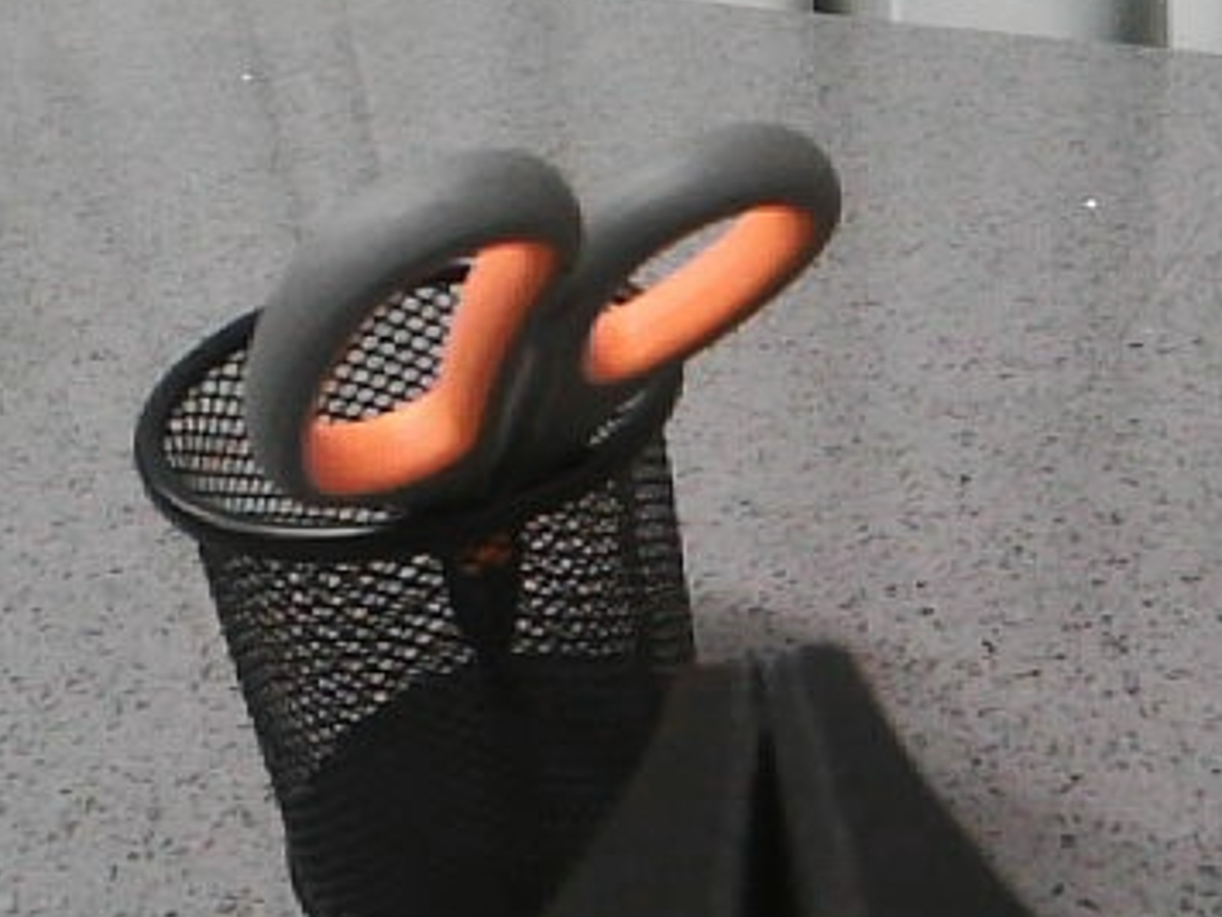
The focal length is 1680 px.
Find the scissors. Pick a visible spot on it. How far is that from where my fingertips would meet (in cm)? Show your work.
Where the fingertips would meet: at (781, 781), depth: about 11.7 cm
Scissors: at (557, 345), depth: about 21.6 cm
Ahead = object depth - fingertip depth = 21.6 - 11.7 = 9.9 cm
Right of the fingertips: about -2.8 cm
Down from the fingertips: about -2.9 cm
Straight-line distance = sqrt(ahead^2 + right^2 + down^2) = sqrt(9.9^2 + (-2.8)^2 + (-2.9)^2) = 10.7 cm
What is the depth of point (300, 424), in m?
0.212
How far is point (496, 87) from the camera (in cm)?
66.7
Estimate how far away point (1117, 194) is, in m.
0.537
